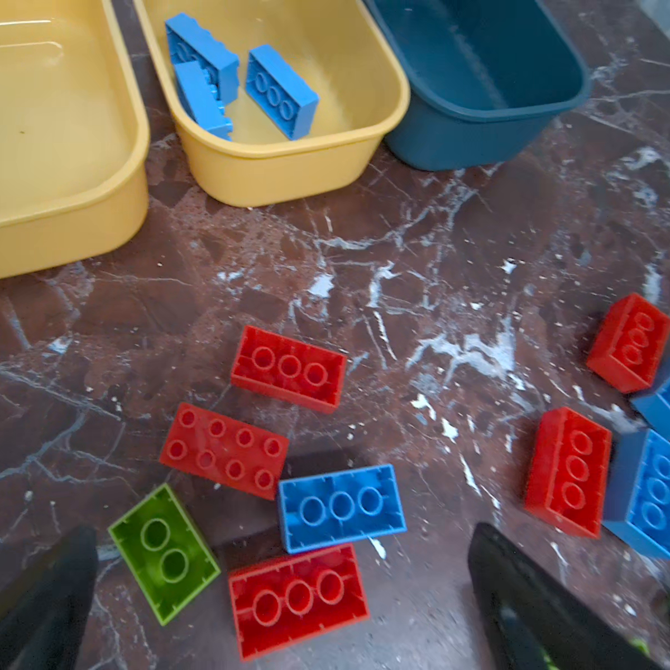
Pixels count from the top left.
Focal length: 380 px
To avoid crossing, the arm entering from the image's right edge should take which object, the blue brick @ (338, 508) or the green brick @ (163, 548)?
Options: the blue brick | the green brick
-> the blue brick
Suppose a tracker confused the two and placed the green brick @ (163, 548) at the red lego @ (569, 468)'s location. In the image, is its error toward the right or left?
Options: right | left
-> right
Would moving the gripper left in the camera's view bring it closer to the red lego @ (569, 468)?
Options: no | yes
-> no
